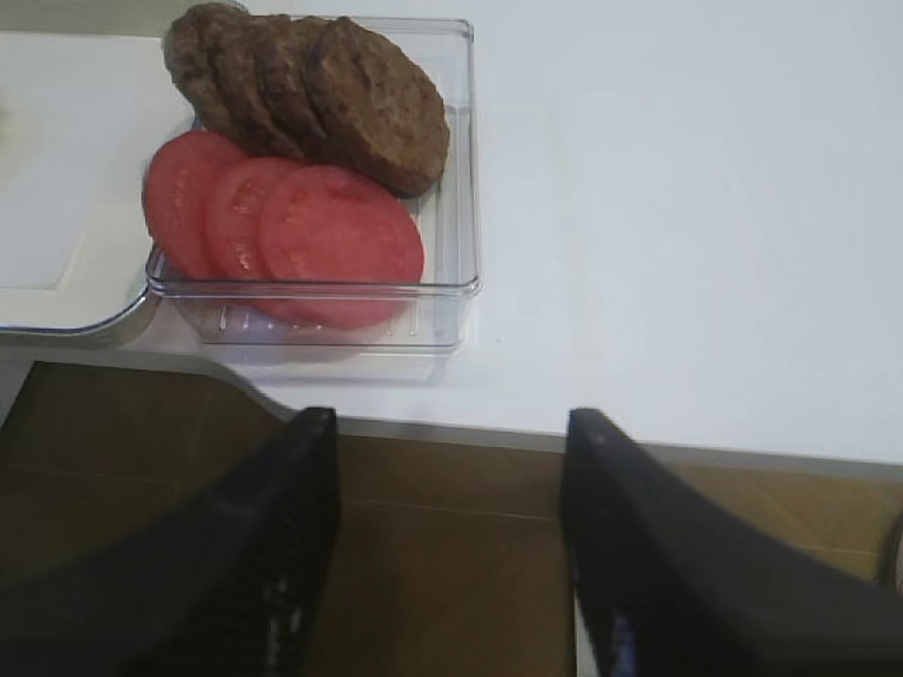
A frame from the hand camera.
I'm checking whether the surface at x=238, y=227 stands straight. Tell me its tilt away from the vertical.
about 59°
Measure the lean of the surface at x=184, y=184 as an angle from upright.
about 36°
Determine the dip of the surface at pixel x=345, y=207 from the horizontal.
about 30°
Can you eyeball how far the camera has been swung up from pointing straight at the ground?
about 34°
